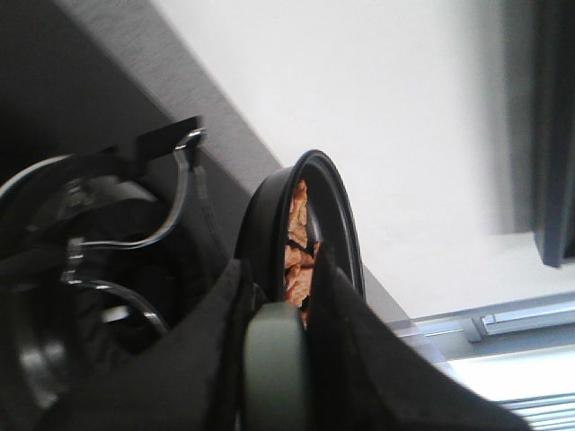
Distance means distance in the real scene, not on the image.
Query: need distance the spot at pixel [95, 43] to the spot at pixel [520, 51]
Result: 15.4 in
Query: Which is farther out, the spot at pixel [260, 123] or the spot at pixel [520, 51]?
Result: the spot at pixel [260, 123]
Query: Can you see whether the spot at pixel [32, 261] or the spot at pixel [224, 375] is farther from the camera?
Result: the spot at pixel [32, 261]
